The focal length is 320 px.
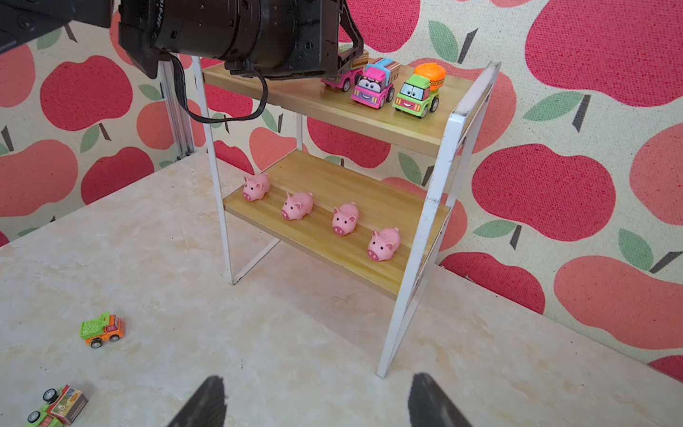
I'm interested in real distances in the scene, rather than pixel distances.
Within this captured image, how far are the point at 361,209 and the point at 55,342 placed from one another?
48.5cm

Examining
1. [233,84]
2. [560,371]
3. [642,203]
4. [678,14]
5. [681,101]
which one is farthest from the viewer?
[560,371]

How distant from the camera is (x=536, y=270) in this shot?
58.0cm

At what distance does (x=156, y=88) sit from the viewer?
2.553ft

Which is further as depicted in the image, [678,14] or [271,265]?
[271,265]

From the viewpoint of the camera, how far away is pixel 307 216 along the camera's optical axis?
454 mm

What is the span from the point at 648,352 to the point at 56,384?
0.87m

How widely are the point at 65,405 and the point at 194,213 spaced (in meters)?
0.39

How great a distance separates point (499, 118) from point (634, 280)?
300 mm

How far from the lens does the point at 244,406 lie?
0.41 metres

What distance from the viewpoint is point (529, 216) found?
0.55 meters

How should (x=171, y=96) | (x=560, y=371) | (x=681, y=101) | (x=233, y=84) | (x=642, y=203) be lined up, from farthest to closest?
(x=171, y=96) → (x=560, y=371) → (x=642, y=203) → (x=681, y=101) → (x=233, y=84)

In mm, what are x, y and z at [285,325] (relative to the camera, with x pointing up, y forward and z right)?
(-166, 505, -91)

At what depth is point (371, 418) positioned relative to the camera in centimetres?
42.2

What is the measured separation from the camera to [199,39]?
0.627 ft

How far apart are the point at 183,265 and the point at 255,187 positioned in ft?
0.78

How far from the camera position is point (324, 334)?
50.1 cm

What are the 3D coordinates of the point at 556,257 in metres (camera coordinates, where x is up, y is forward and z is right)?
(-0.067, 0.555, 0.348)

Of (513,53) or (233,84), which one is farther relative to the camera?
(513,53)

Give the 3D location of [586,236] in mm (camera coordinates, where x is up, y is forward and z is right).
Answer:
(-33, 520, 369)

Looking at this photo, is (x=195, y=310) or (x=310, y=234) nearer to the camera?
(x=310, y=234)

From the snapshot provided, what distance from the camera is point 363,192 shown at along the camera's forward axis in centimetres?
51.1

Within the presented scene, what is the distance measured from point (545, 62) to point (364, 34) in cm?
26.7
